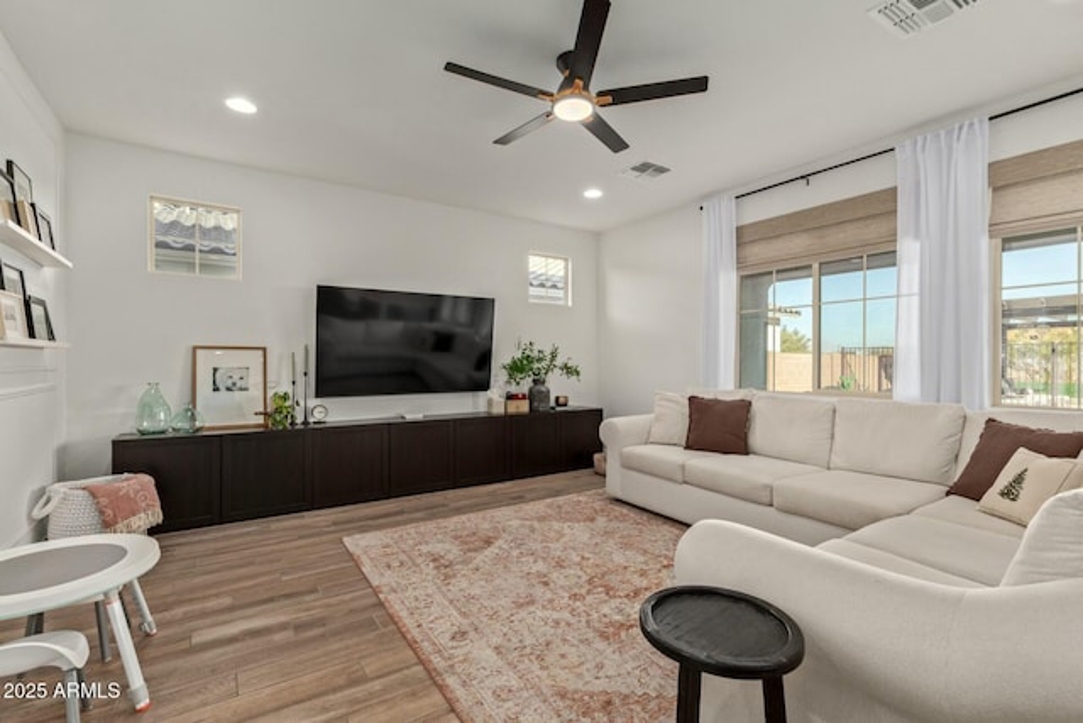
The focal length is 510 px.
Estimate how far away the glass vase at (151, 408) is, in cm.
363.1
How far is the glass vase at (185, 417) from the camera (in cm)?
374.0
